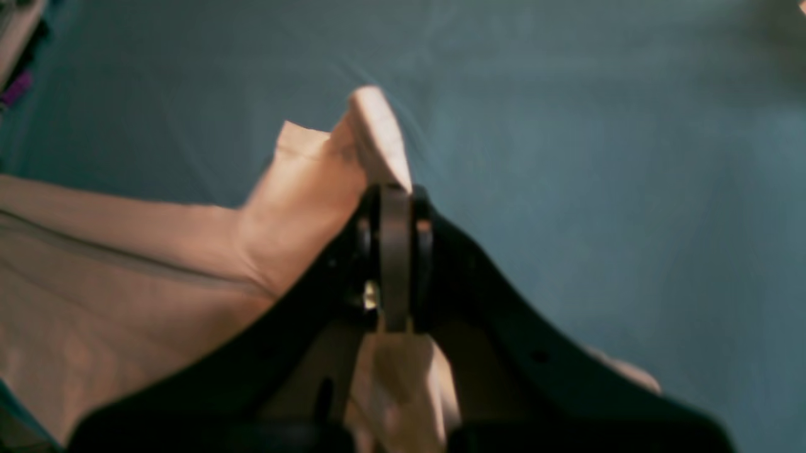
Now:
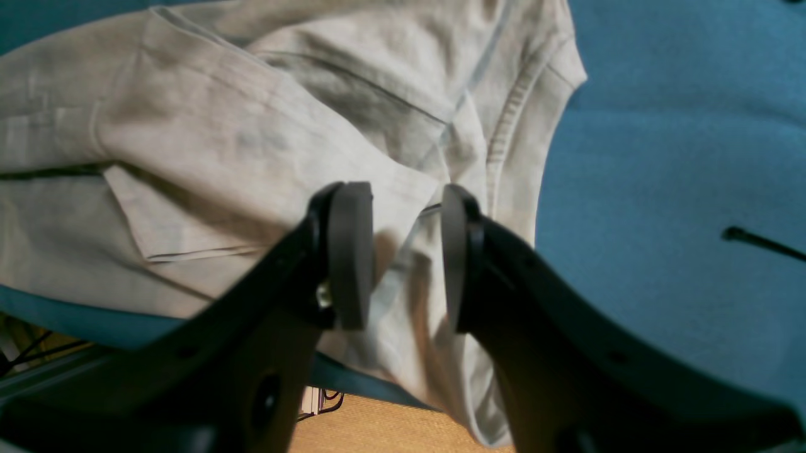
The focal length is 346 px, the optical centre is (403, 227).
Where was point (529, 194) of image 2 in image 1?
out of view
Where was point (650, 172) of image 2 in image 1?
out of view
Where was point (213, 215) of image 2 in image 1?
out of view
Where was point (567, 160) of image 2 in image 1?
out of view
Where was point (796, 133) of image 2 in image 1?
out of view
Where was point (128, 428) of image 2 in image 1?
on the gripper
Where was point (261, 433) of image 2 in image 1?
on the gripper
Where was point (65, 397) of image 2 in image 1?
on the gripper
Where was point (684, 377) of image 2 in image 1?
on the gripper
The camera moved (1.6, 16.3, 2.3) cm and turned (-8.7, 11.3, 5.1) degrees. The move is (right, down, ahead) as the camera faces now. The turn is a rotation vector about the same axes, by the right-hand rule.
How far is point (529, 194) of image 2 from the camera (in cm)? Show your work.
Same point in image 1: out of view, so can't triangulate
Depth by eye ≈ 16.8 cm
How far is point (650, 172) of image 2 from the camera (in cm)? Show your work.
Same point in image 1: out of view, so can't triangulate
Depth by eye ≈ 16.6 cm
